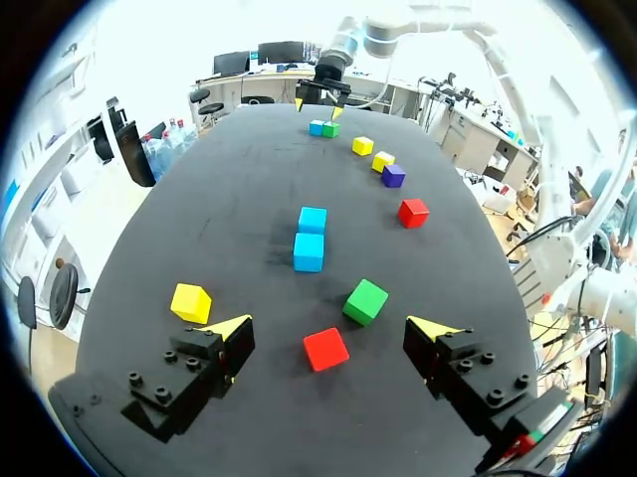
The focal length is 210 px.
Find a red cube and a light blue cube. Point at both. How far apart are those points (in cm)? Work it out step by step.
Red cube: at (325, 350), depth ≈ 15.3 cm
Light blue cube: at (309, 243), depth ≈ 21.8 cm
Offset across the image ≈ 8.7 cm
Depth offset = 21.8 − 15.3 = 6.5 cm
Total distance = √(offset across the image² + depth offset²) = √(8.7² + 6.5²) = 10.9 cm
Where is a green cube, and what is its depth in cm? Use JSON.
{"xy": [368, 298], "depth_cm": 18.6}
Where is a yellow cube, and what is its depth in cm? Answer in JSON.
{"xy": [191, 303], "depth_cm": 16.0}
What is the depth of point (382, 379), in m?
0.164
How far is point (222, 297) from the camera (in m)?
0.199
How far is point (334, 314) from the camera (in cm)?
20.3
